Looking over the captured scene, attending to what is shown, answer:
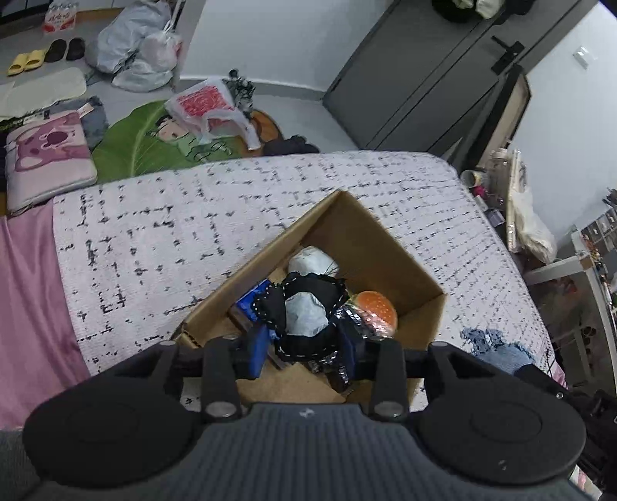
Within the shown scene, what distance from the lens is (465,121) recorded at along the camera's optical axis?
1021mm

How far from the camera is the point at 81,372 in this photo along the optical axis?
0.161m

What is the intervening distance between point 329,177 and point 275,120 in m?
1.003

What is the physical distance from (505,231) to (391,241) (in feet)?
2.438

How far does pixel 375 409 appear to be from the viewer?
2.38 inches

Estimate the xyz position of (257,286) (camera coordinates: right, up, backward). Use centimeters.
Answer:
(-4.3, -2.6, -25.4)

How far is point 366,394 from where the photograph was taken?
22.7cm

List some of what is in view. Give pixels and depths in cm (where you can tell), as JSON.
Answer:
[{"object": "pink cushion", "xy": [46, 158]}, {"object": "open cardboard box", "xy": [401, 254], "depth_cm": 26.8}, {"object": "burger-shaped soft toy", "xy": [376, 308], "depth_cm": 28.5}, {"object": "green mat", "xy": [147, 139], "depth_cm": 82.6}, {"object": "patterned bed cover", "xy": [193, 239], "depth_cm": 25.8}]

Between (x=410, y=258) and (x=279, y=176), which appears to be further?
(x=279, y=176)

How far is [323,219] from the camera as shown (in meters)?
0.288

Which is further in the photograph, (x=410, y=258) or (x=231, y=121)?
(x=231, y=121)

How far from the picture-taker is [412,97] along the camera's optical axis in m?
1.174

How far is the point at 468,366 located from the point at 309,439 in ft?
0.196

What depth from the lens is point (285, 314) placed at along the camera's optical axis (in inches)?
5.80

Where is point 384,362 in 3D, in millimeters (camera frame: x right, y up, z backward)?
(25, -33, -84)

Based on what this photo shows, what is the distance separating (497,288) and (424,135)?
0.946 m

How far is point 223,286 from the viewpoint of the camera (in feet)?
0.528

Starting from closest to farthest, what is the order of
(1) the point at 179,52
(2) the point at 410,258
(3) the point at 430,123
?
(2) the point at 410,258
(1) the point at 179,52
(3) the point at 430,123
